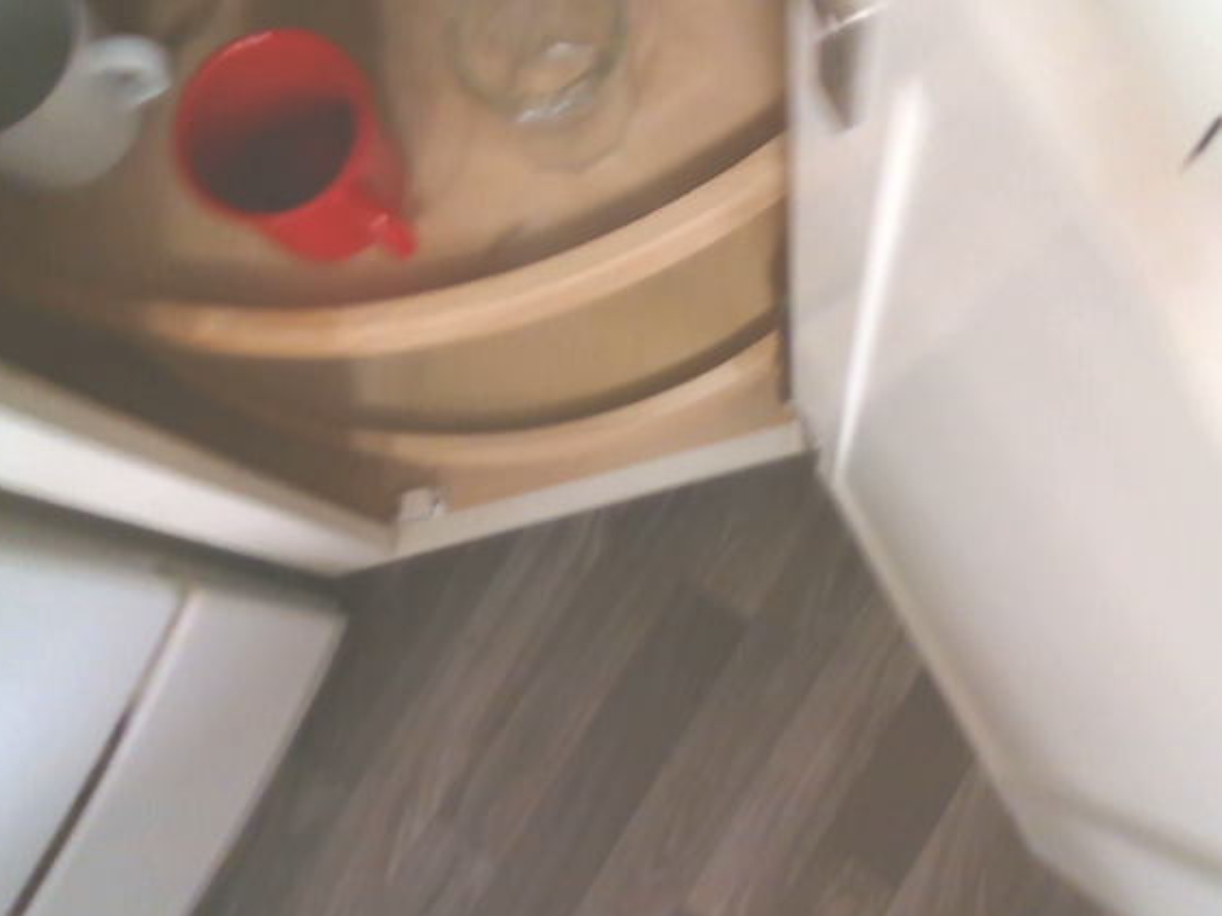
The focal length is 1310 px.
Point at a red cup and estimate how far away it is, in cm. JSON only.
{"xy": [283, 146], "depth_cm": 66.1}
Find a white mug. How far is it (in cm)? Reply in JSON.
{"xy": [57, 92], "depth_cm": 59.5}
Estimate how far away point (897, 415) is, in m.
0.546
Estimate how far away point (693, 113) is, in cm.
64.5
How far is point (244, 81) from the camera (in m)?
0.611
